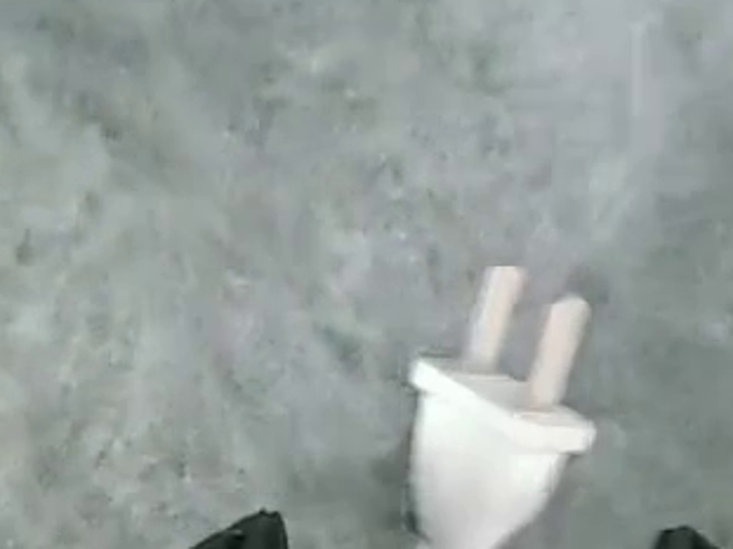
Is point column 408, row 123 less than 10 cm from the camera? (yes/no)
No
